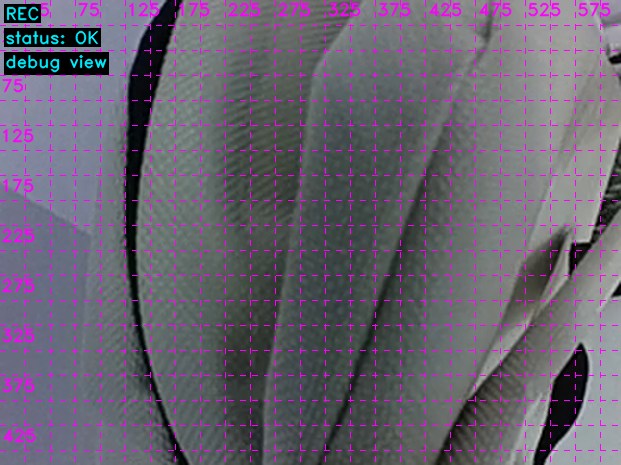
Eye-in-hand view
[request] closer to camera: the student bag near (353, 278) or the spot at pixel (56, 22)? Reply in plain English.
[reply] The student bag near (353, 278) is in front.
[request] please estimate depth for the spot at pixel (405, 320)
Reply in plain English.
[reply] Around 7.3 cm.
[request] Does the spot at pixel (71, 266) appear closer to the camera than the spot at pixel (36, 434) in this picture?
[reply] no
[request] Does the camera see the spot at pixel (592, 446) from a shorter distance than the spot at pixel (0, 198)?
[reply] yes
